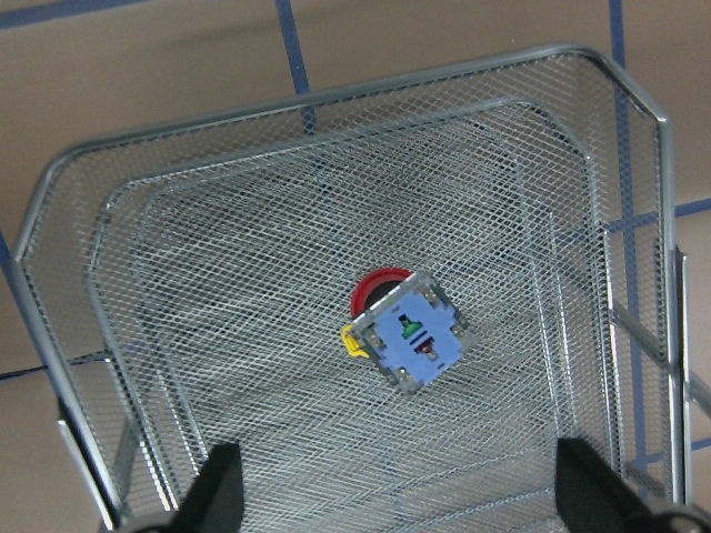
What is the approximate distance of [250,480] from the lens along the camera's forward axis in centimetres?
42.5

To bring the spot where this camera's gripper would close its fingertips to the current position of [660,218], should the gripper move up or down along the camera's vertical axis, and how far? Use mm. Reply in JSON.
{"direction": "up", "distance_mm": 80}

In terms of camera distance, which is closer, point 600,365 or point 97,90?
point 600,365

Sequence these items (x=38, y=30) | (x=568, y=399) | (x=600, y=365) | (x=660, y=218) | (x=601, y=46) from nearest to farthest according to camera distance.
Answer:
(x=660, y=218), (x=600, y=365), (x=38, y=30), (x=601, y=46), (x=568, y=399)

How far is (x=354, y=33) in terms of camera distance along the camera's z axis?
0.360 m

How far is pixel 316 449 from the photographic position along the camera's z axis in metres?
0.424

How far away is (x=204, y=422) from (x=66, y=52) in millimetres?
286

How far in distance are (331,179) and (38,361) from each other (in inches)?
10.49

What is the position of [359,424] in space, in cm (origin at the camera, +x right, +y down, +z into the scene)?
(-0.2, 13.3, 42.2)

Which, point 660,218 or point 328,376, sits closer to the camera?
point 660,218

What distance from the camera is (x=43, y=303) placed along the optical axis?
21.0 cm

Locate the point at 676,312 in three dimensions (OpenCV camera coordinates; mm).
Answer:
(145, 23, 236)

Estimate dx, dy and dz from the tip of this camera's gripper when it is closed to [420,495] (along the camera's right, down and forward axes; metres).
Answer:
(0.040, 0.141, 0.282)

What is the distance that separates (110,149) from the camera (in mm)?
222

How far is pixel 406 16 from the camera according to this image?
1.184ft

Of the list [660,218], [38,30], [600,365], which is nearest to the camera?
[660,218]

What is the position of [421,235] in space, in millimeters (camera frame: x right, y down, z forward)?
(45, -20, 387)

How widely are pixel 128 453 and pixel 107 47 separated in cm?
26.2

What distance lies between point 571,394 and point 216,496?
1.255 ft

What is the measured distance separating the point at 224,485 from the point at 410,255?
0.280 metres

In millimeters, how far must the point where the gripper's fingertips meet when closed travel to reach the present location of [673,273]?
156

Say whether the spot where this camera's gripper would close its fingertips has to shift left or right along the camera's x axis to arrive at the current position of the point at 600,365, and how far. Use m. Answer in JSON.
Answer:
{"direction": "right", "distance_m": 0.135}

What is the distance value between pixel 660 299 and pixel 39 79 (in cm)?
39.8

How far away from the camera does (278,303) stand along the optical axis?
391 mm

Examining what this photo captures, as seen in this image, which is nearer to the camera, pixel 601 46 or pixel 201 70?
pixel 201 70

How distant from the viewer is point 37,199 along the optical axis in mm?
206

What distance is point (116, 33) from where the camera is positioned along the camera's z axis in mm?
343
